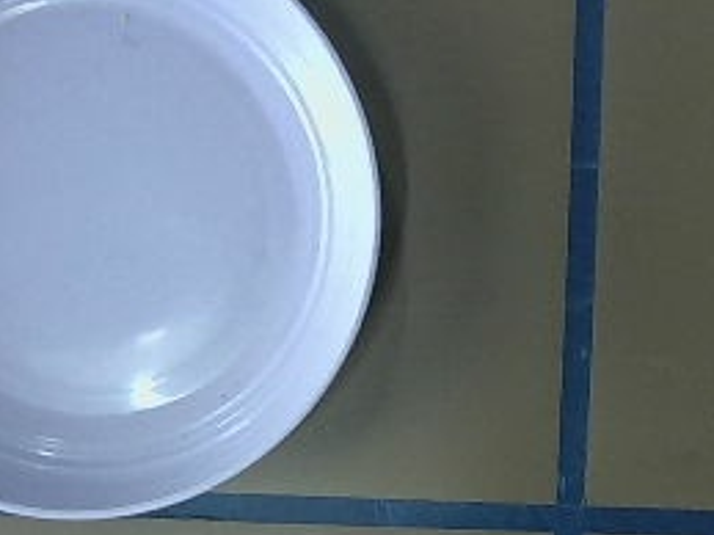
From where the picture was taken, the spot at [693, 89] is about 430 millimetres away.
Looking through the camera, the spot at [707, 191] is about 430 millimetres away.
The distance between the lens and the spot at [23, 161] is 443 millimetres.
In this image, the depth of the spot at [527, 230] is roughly 434 millimetres.
